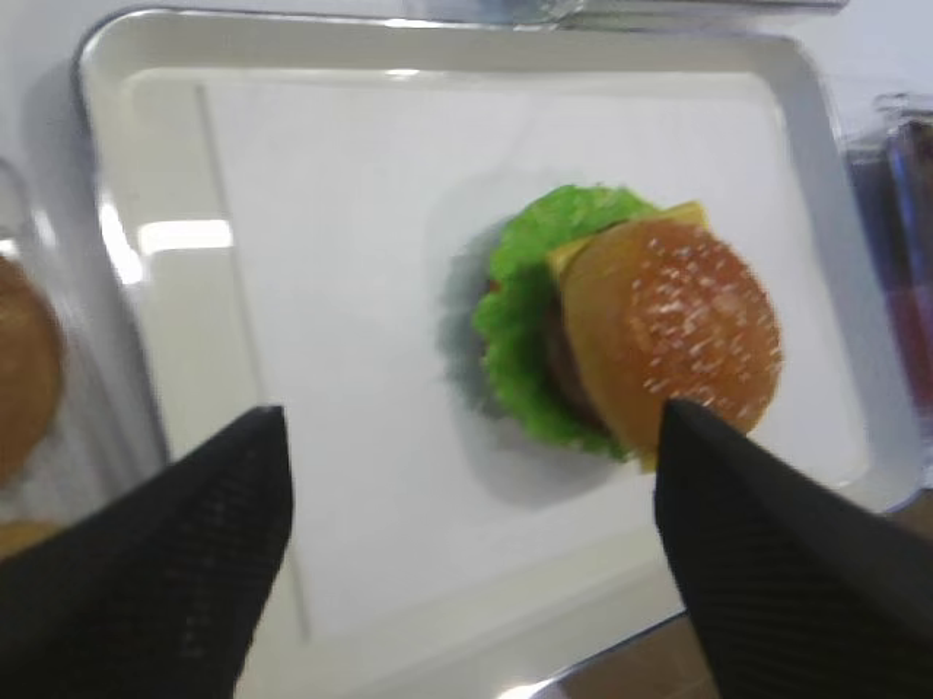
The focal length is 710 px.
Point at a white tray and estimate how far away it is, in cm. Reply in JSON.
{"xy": [290, 290], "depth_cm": 25.7}
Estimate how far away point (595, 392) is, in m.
0.245
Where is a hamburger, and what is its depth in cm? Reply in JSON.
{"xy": [647, 337], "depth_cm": 23.8}
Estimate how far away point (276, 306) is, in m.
0.254
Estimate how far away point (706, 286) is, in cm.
25.0
